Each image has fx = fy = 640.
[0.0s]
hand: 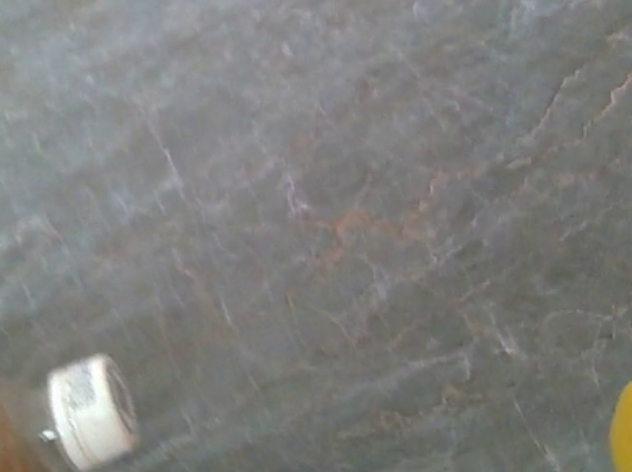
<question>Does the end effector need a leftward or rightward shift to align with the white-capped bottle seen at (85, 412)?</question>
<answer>left</answer>
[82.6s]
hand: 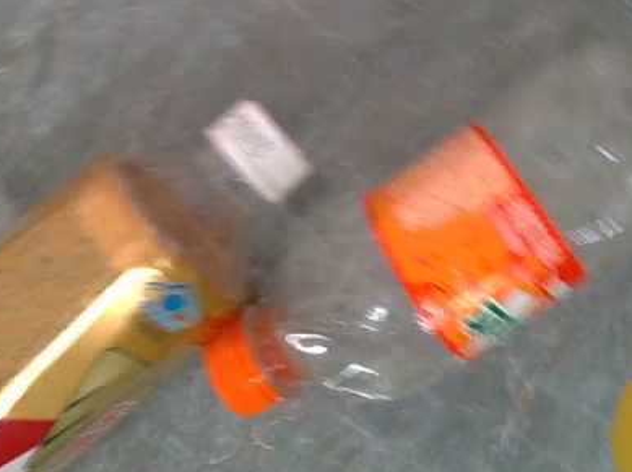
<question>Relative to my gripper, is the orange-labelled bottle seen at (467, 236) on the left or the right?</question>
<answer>right</answer>
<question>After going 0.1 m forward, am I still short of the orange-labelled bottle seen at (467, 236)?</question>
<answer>No.</answer>
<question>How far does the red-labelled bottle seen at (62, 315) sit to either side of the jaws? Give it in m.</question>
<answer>0.063 left</answer>
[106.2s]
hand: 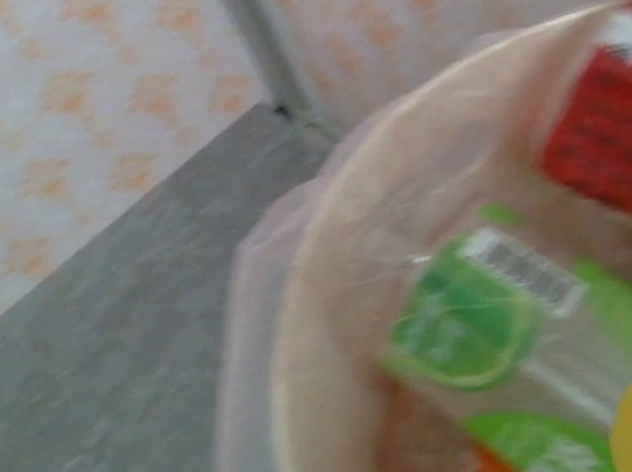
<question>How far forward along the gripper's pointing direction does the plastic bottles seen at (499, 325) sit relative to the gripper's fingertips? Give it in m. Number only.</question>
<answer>0.079</answer>
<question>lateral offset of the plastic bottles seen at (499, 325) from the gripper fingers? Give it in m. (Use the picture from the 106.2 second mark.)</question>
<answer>0.060 right</answer>
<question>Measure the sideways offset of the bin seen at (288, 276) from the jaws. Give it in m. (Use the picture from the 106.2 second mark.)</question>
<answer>0.002 left</answer>
